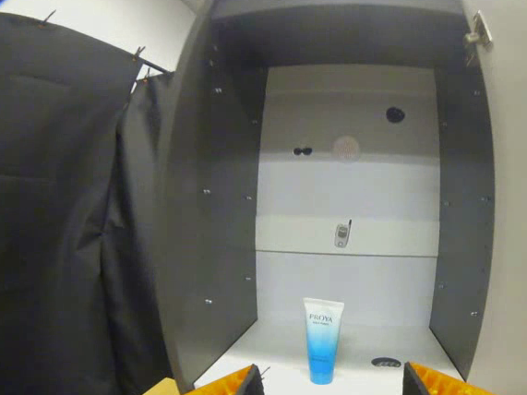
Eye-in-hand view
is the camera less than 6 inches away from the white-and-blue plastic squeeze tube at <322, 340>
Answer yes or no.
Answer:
No.
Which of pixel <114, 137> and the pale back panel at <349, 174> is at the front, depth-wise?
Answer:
The pale back panel at <349, 174>.
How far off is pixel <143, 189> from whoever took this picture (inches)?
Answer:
37.0 inches.
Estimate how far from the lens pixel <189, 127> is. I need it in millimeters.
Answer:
357 millimeters.
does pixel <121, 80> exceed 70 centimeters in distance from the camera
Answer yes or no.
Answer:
Yes.
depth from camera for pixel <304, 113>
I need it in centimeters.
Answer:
59.5 centimeters.
